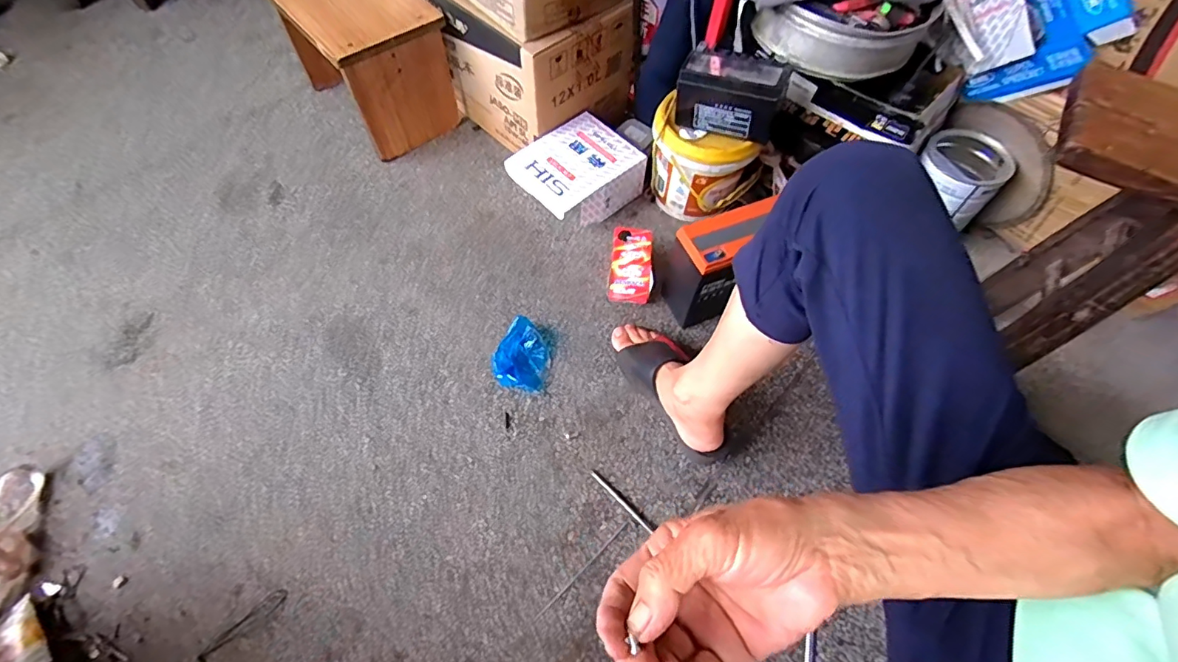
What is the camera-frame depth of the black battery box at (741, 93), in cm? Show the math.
Edges: (678, 77), (784, 99)
Actual size across the line of sight ≈ 16.4 cm
Size in pixels = √((784 − 678)² + (99 − 77)²) = 108 px
Focal length ≈ 510 px
Distance from the camera = focal length × actual size / size in pixels = 510 × 16.4 / 108 = 77.4 cm
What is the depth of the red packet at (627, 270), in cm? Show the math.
Edges: (636, 228), (629, 302)
Actual size across the line of sight ≈ 12.4 cm
Size in pixels = √((636 − 629)² + (302 − 228)²) = 74 px
Distance from the camera = focal length × actual size / size in pixels = 510 × 12.4 / 74 = 85.5 cm
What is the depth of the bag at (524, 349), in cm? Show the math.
Edges: (522, 315), (522, 391)
Actual size across the line of sight ≈ 11.4 cm
Size in pixels = 391 − 315 = 76 px
Distance from the camera = focal length × actual size / size in pixels = 510 × 11.4 / 76 = 76.5 cm
